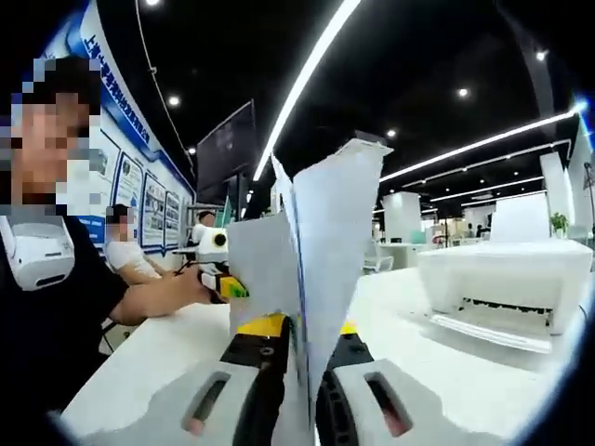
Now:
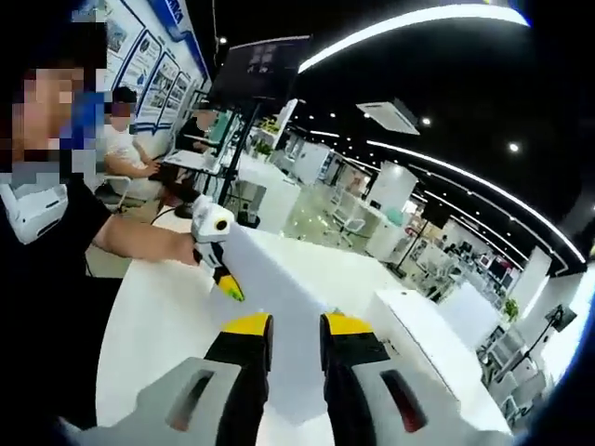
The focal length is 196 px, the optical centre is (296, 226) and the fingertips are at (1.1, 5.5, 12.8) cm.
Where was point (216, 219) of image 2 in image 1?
[212, 233]
